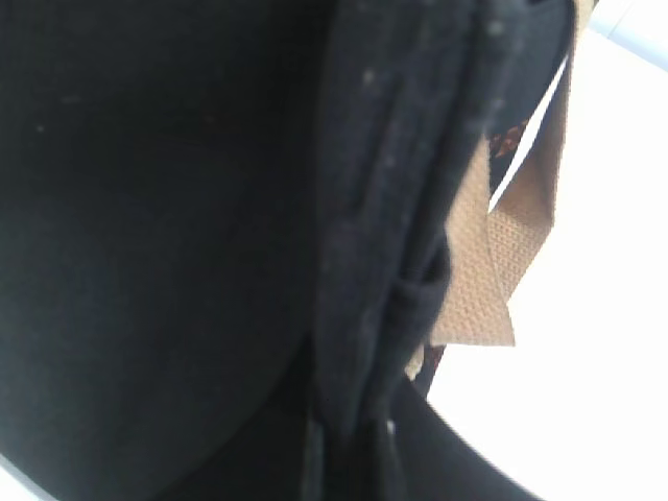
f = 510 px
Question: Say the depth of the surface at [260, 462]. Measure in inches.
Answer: approximately 2.7 inches

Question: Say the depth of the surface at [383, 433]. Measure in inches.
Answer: approximately 3.0 inches

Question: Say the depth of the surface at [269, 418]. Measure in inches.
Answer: approximately 3.2 inches

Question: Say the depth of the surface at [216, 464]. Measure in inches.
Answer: approximately 2.7 inches

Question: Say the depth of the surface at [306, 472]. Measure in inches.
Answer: approximately 2.6 inches

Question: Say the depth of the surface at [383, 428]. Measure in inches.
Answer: approximately 3.1 inches

